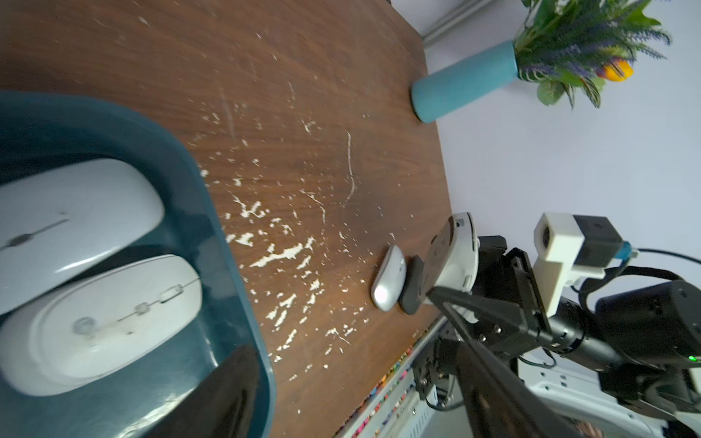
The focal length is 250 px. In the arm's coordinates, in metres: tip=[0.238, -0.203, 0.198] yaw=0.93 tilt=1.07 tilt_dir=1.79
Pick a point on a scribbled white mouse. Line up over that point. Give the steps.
Scribbled white mouse: pixel (103, 322)
Where the gripper would land: (192, 318)
Gap right in the picture ≈ -0.057 m
Gap up in the picture ≈ 0.005 m
Picture right, in the arm's axes = (cos(yaw), sin(yaw)) = (cos(0.93), sin(0.93)) = (0.598, 0.802)
Picture up, in the arm's axes = (-sin(yaw), cos(yaw)) = (-0.802, 0.598)
Move = gap right × picture right + gap up × picture up = -0.057 × (0.598, 0.802) + 0.005 × (-0.802, 0.598) = (-0.038, -0.043) m
New position = tip + move = (0.238, -0.203) + (-0.038, -0.043) = (0.200, -0.246) m
Distance to move = √((-0.038)² + (-0.043)²) = 0.057 m
Lined up before the move (within 0.02 m)? 0.057 ≥ 0.02, so no
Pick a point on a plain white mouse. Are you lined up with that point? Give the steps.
Plain white mouse: pixel (72, 220)
Where the gripper would land: (192, 318)
Gap right in the picture ≈ -0.080 m
Gap up in the picture ≈ 0.060 m
Picture right, in the arm's axes = (cos(yaw), sin(yaw)) = (cos(0.93), sin(0.93)) = (0.598, 0.802)
Picture up, in the arm's axes = (-sin(yaw), cos(yaw)) = (-0.802, 0.598)
Move = gap right × picture right + gap up × picture up = -0.080 × (0.598, 0.802) + 0.060 × (-0.802, 0.598) = (-0.096, -0.028) m
New position = tip + move = (0.238, -0.203) + (-0.096, -0.028) = (0.142, -0.231) m
Distance to move = √((-0.096)² + (-0.028)²) = 0.100 m
Lined up (within 0.02 m)? 0.100 ≥ 0.02, so no
